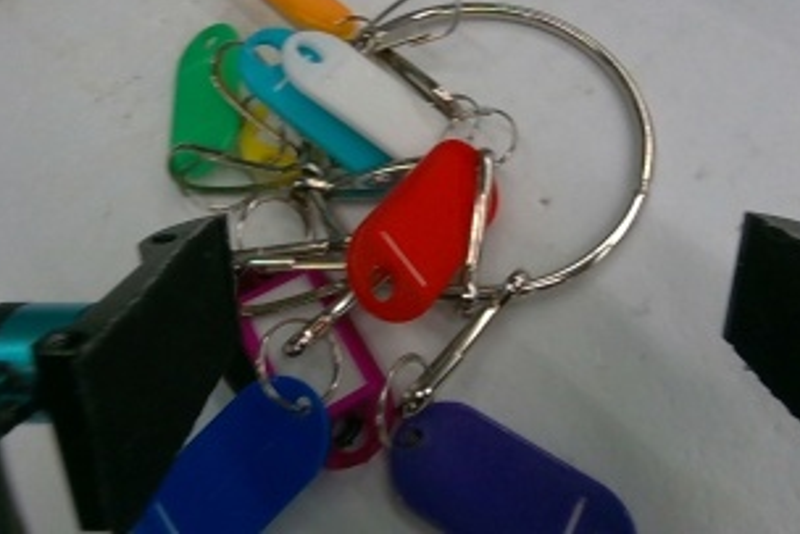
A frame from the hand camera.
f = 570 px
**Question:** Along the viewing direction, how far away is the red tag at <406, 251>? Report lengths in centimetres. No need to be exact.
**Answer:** 11 centimetres

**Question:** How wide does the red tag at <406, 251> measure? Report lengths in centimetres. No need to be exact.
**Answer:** 2 centimetres

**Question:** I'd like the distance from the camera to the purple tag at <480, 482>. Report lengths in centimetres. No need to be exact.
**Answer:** 10 centimetres

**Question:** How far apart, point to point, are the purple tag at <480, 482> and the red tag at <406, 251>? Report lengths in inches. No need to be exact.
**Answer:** 2 inches

